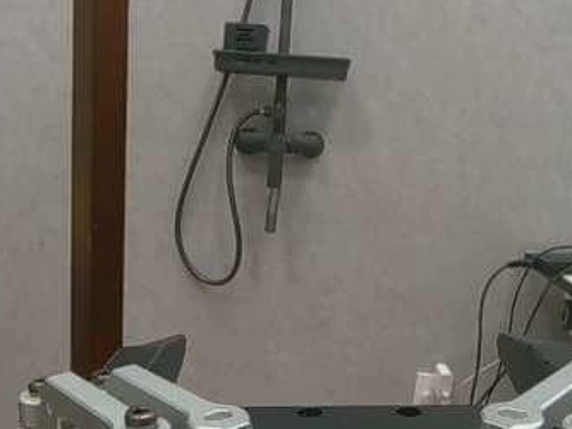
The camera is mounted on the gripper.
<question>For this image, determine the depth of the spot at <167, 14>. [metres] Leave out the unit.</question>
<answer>1.459</answer>
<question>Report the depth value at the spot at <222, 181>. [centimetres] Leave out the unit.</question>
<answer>150.8</answer>
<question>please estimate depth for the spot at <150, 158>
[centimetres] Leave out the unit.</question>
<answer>150.7</answer>
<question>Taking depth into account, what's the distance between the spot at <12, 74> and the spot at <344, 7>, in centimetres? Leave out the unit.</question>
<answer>73.9</answer>
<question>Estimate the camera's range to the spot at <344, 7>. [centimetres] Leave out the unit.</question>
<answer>144.1</answer>
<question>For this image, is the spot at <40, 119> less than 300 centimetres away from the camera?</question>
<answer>Yes</answer>
